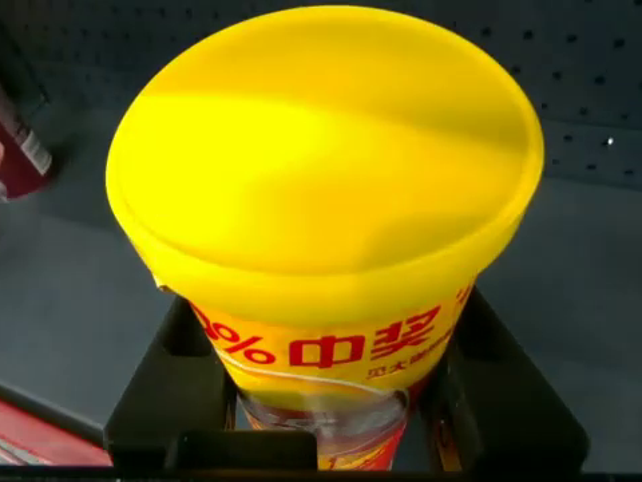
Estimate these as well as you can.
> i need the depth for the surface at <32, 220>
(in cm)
Approx. 35.9 cm
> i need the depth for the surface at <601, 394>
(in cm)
Approx. 26.0 cm
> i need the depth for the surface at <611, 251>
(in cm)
Approx. 31.8 cm
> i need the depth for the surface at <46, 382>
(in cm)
Approx. 26.5 cm
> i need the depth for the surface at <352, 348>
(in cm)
Approx. 6.1 cm
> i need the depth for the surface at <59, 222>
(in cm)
Approx. 35.5 cm
